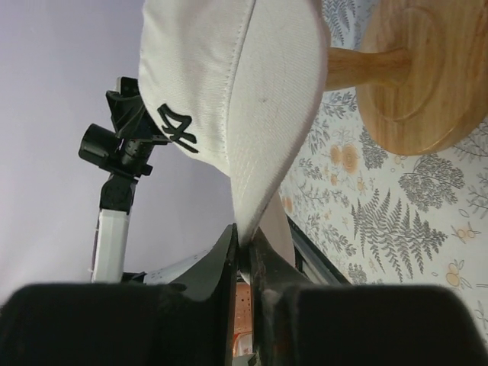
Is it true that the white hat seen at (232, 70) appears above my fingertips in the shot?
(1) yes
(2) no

1

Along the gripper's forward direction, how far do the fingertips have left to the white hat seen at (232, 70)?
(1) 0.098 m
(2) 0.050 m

2

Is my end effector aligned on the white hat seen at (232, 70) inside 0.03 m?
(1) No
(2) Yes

1

